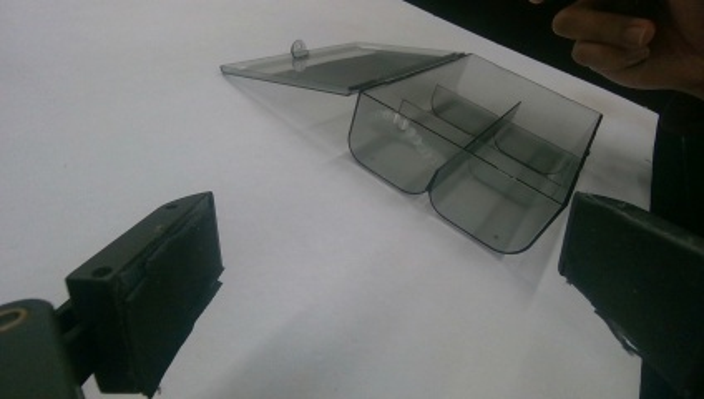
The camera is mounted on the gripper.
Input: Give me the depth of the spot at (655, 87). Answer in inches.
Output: about 10.7 inches
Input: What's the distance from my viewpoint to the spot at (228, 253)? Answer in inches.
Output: about 6.1 inches
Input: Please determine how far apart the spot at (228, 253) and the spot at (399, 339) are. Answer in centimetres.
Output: about 8.0 centimetres
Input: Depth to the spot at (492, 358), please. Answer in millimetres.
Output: about 146 millimetres
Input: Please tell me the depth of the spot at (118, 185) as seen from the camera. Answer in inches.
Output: about 6.6 inches
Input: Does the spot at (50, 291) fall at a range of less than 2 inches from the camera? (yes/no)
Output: no
